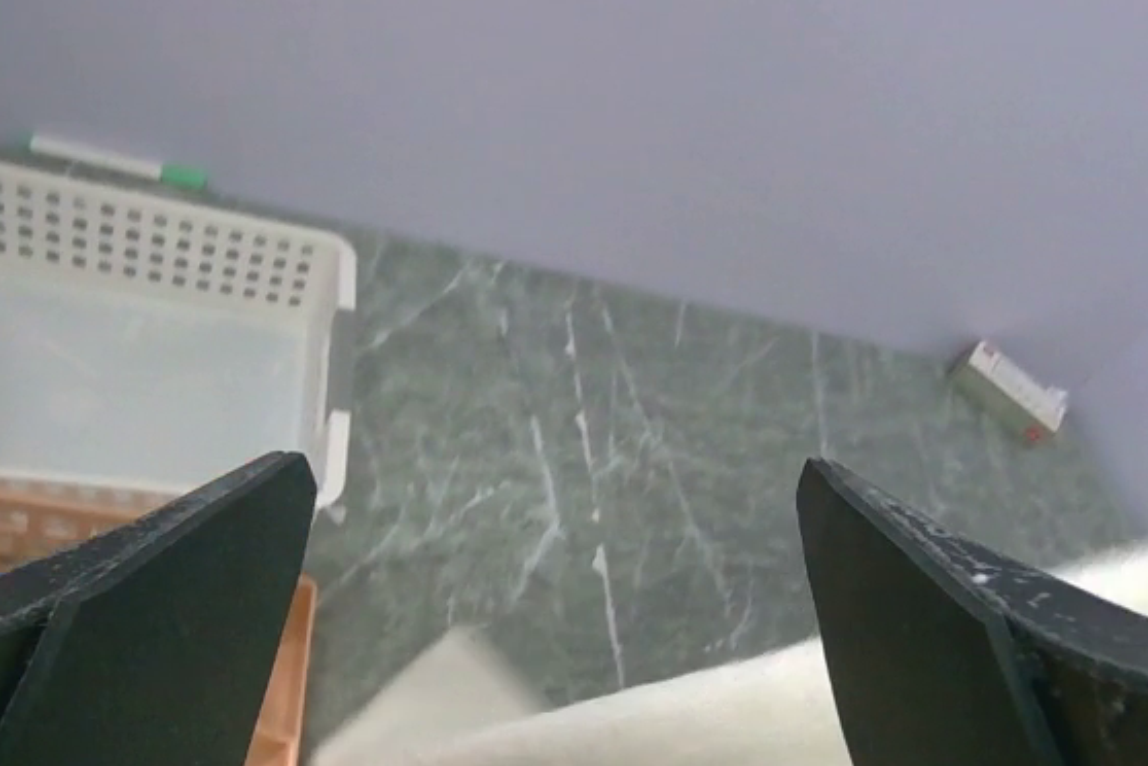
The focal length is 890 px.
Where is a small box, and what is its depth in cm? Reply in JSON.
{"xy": [1011, 390], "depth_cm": 90.6}
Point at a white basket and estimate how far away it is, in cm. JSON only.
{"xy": [68, 307], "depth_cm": 55.8}
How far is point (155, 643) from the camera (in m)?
0.095
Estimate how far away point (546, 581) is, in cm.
57.7
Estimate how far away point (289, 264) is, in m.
0.588
